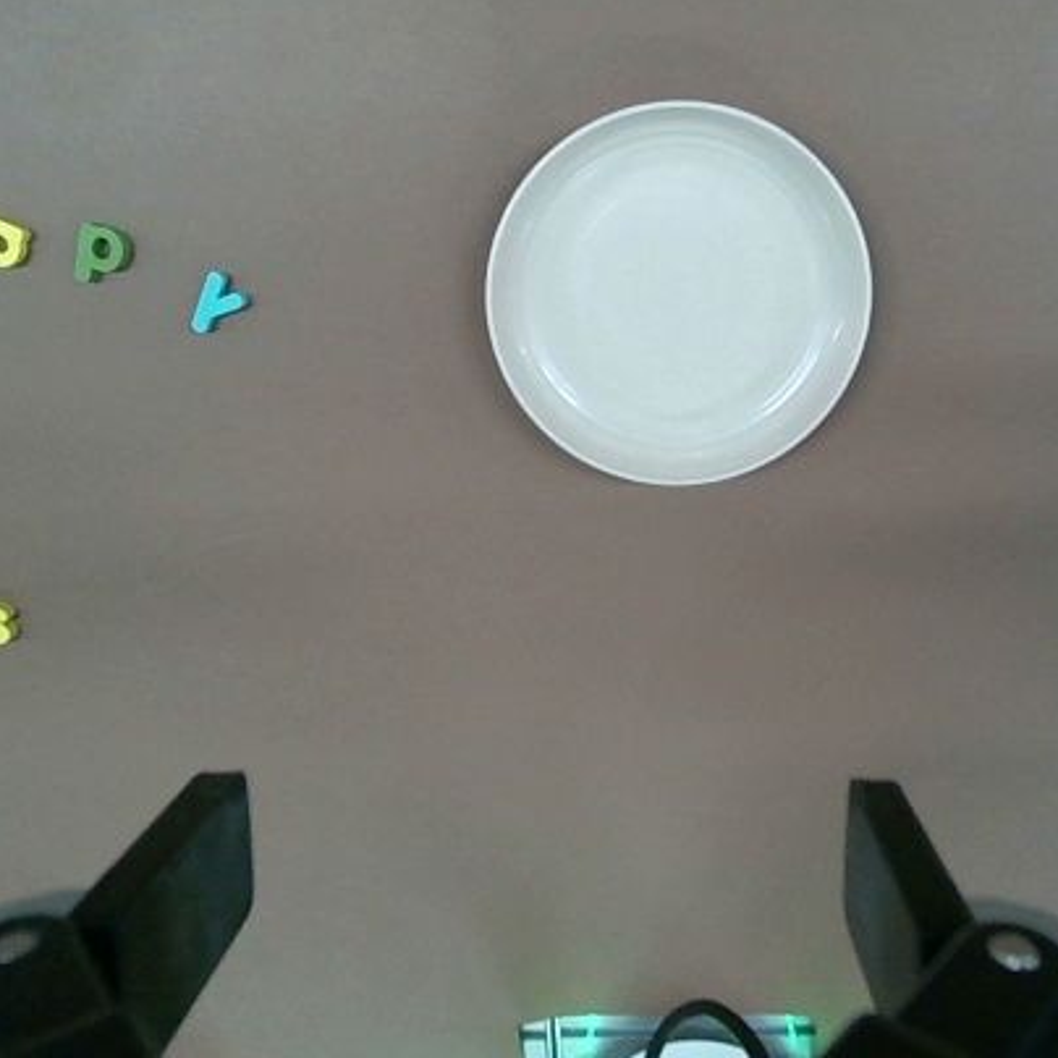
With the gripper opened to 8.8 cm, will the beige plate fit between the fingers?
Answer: No.
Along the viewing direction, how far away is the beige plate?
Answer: 54.2 cm.
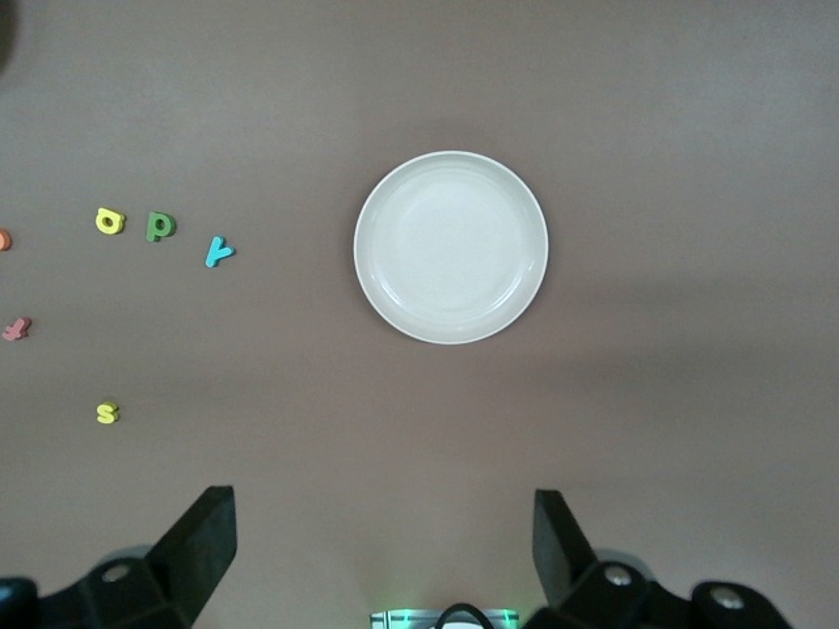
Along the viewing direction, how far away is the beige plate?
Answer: 53.8 cm.
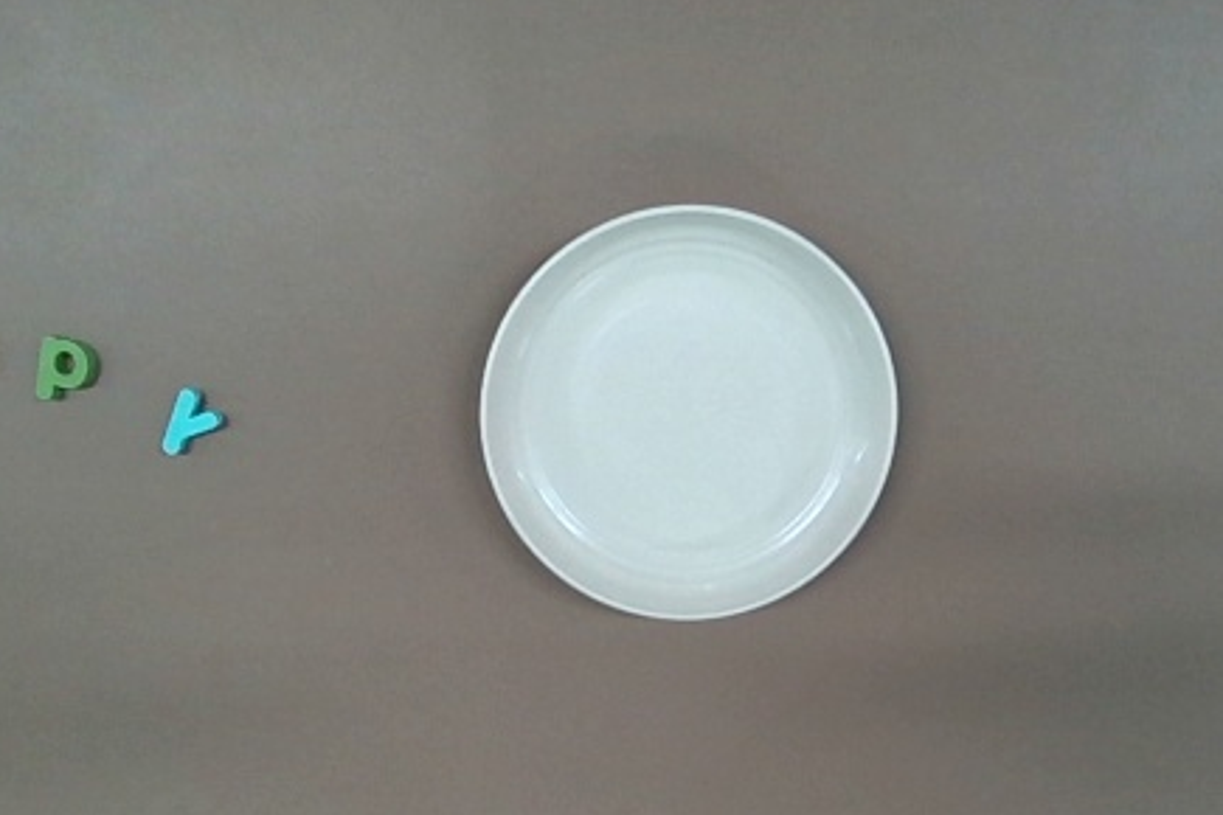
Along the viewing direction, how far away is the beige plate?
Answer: 53.8 cm.
